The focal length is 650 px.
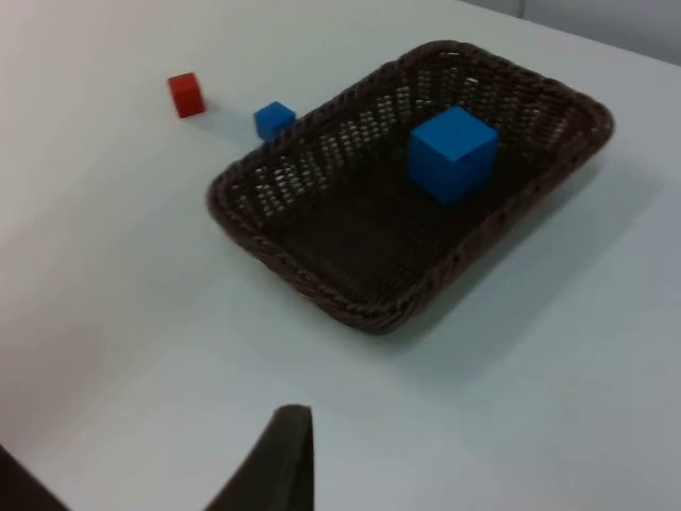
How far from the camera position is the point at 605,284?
491mm

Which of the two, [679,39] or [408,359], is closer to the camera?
[408,359]

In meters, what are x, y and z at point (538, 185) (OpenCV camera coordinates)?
(0.145, -0.064, 0.474)

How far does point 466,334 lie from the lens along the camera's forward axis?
1.533 ft

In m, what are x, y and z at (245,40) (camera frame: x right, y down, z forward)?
(-0.108, -0.268, 0.751)

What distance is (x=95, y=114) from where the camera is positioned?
2.197ft

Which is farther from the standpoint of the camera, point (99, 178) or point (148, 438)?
point (99, 178)

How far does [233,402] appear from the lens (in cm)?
44.1

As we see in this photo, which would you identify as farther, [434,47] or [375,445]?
[434,47]

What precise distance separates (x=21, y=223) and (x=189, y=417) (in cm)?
26.1

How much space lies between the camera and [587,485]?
0.39 meters

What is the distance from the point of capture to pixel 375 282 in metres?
0.49

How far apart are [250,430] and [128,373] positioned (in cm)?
10.3

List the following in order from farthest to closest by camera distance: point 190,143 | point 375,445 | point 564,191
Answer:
point 190,143 → point 564,191 → point 375,445

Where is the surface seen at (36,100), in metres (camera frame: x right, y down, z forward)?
(-0.319, -0.183, 0.690)

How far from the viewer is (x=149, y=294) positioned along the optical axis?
20.03 inches

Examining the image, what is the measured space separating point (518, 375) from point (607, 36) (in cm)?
47.9

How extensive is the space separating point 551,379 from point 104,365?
31.2cm

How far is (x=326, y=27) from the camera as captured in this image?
762 millimetres

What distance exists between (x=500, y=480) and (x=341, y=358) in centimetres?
13.3

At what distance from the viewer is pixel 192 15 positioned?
0.79 metres

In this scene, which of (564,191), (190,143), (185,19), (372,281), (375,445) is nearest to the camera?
(375,445)

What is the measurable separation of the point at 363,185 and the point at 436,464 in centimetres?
25.4
